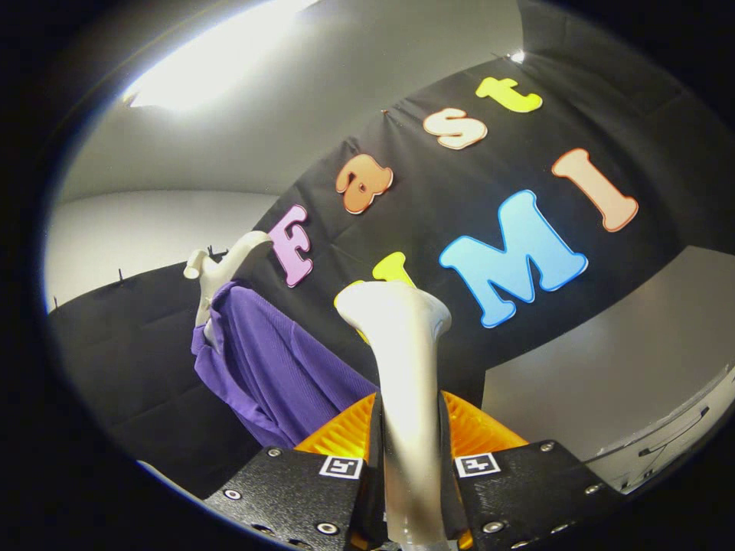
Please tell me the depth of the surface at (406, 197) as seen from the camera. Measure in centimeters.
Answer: It's roughly 80.3 cm from the lens.
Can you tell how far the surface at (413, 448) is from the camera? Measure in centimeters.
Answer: Close to 8.8 cm.
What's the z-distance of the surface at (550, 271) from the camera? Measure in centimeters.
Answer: Maybe 55.7 cm.
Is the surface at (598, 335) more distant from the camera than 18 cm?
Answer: Yes
